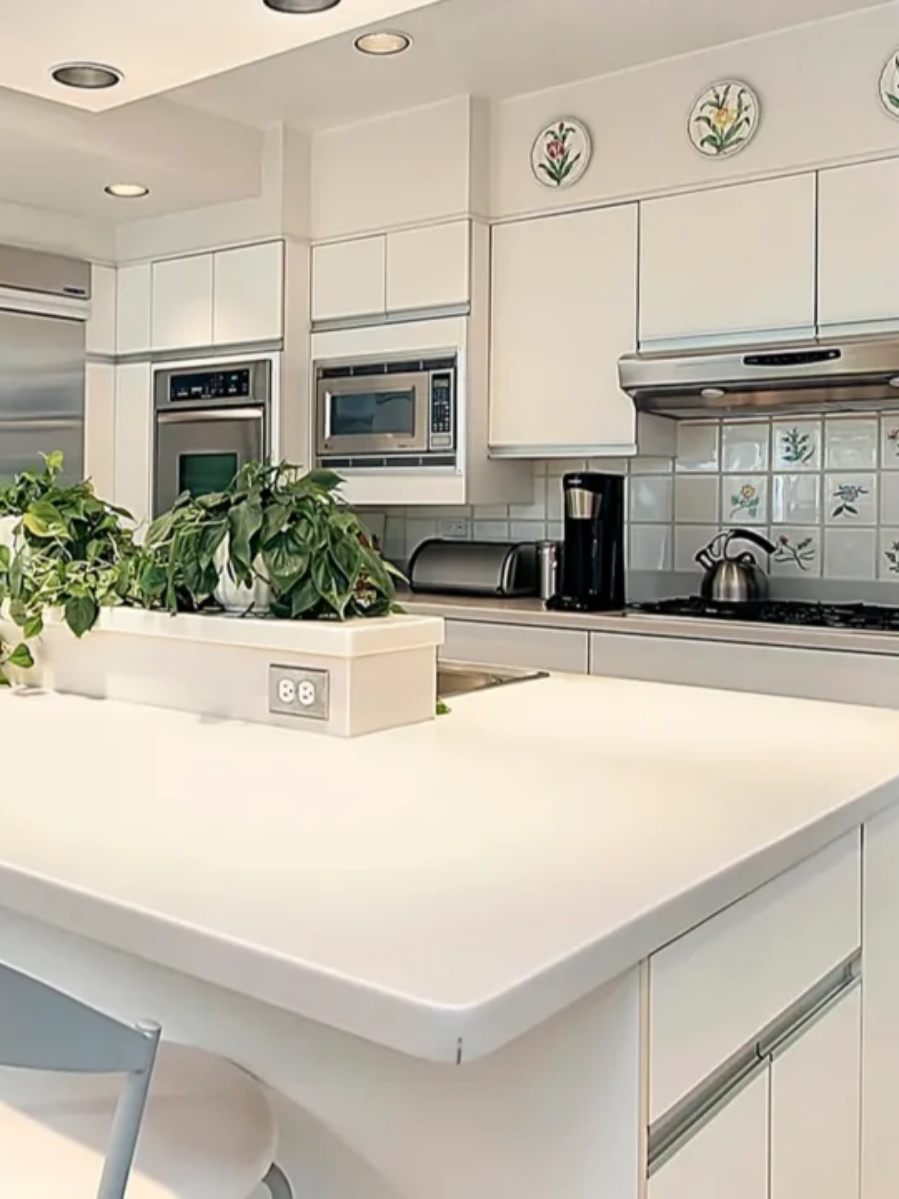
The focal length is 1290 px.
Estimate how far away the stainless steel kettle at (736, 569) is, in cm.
361.1
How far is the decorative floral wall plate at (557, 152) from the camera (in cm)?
374.0
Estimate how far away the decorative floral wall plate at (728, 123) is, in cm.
341.0
